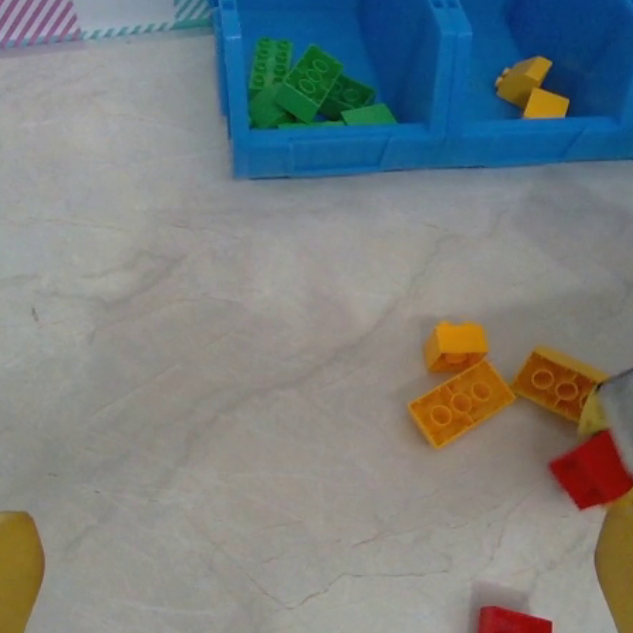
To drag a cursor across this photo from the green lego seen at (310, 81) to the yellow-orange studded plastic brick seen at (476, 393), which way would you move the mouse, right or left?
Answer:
right
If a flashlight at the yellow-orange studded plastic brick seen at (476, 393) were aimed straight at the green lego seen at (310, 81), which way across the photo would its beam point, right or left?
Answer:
left
